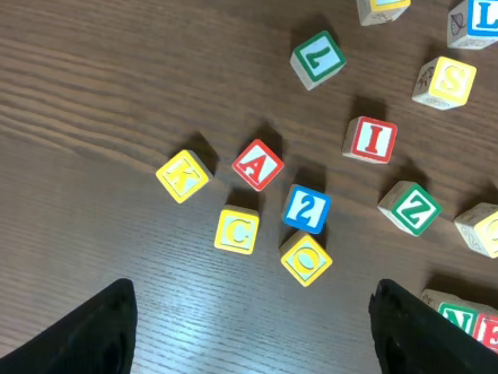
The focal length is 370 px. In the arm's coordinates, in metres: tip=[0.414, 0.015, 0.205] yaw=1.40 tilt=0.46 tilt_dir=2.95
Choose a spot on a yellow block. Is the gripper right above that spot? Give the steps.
Yellow block: at (237, 231)
Where the gripper would land: (246, 217)
Offset right in the image ≈ -0.006 m
Offset up in the image ≈ -0.010 m
Image right, in the arm's axes = (cos(yaw), sin(yaw)) = (cos(1.40), sin(1.40)) = (0.170, 0.985)
Image up, in the arm's axes = (-sin(yaw), cos(yaw)) = (-0.985, 0.170)
Move = offset right · image right + offset up · image up = -0.006 · (0.170, 0.985) + (-0.010) · (-0.985, 0.170) = (0.009, -0.008) m
New position = tip + move = (0.414, 0.015) + (0.009, -0.008) = (0.423, 0.007) m
Distance to move = √(0.009² + (-0.008)²) = 0.012 m
Lined up (within 0.02 m)? 0.012 < 0.02, so yes
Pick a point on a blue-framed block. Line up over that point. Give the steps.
Blue-framed block: at (302, 223)
Where the gripper would land: (246, 217)
Offset right in the image ≈ 0.042 m
Offset up in the image ≈ -0.004 m
Image right, in the arm's axes = (cos(yaw), sin(yaw)) = (cos(1.40), sin(1.40)) = (0.170, 0.985)
Image up, in the arm's axes = (-sin(yaw), cos(yaw)) = (-0.985, 0.170)
Move = offset right · image right + offset up · image up = 0.042 · (0.170, 0.985) + (-0.004) · (-0.985, 0.170) = (0.011, 0.041) m
New position = tip + move = (0.414, 0.015) + (0.011, 0.041) = (0.425, 0.056) m
Distance to move = √(0.011² + 0.041²) = 0.042 m
Lined up before moving (within 0.02 m)? 0.042 ≥ 0.02, so no
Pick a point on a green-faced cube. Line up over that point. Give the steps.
Green-faced cube: at (317, 57)
Where the gripper would land: (246, 217)
Offset right in the image ≈ 0.052 m
Offset up in the image ≈ 0.121 m
Image right, in the arm's axes = (cos(yaw), sin(yaw)) = (cos(1.40), sin(1.40)) = (0.170, 0.985)
Image up, in the arm's axes = (-sin(yaw), cos(yaw)) = (-0.985, 0.170)
Move = offset right · image right + offset up · image up = 0.052 · (0.170, 0.985) + 0.121 · (-0.985, 0.170) = (-0.110, 0.072) m
New position = tip + move = (0.414, 0.015) + (-0.110, 0.072) = (0.304, 0.087) m
Distance to move = √((-0.110)² + 0.072²) = 0.131 m
Lined up before moving (within 0.02 m)? 0.131 ≥ 0.02, so no
